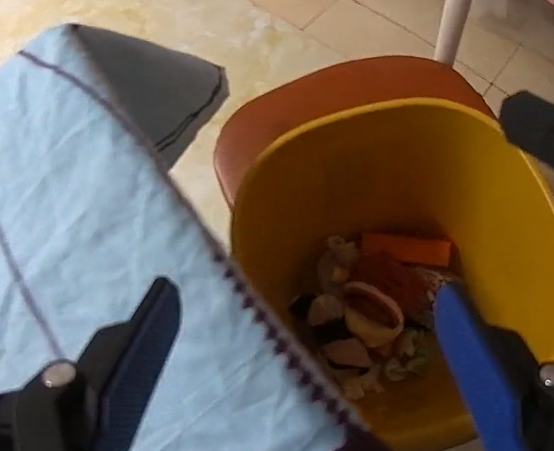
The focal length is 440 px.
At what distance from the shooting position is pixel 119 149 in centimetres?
17.4

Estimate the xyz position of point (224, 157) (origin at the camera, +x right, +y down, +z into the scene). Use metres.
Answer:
(-0.068, -0.086, 0.556)

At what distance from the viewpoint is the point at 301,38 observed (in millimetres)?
1105

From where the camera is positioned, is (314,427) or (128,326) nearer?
(128,326)

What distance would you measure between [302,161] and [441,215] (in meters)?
0.161

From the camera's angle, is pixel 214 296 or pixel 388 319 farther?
pixel 388 319

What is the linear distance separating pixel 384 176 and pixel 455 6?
279 millimetres

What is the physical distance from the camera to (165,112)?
341 mm

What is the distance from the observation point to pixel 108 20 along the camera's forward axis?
123.1cm

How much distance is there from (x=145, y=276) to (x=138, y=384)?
71 mm

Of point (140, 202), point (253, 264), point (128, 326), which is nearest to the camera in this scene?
point (128, 326)

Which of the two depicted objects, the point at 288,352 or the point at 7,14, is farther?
the point at 7,14

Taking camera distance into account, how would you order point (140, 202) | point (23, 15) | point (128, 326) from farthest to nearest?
point (23, 15)
point (140, 202)
point (128, 326)

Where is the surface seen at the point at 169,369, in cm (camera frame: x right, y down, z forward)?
(-3.8, 5.1, 14.5)

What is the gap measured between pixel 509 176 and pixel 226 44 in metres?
1.016

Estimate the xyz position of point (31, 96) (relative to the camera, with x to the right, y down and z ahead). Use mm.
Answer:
(-125, -61, 190)

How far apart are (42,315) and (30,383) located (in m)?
0.095

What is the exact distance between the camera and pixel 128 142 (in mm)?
176

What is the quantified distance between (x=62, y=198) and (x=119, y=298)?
0.052 m

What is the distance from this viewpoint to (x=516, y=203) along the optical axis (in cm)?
28.7

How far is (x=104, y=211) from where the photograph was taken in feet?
0.544

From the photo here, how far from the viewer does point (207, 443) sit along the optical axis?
0.442ft

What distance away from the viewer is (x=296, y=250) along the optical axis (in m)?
0.404
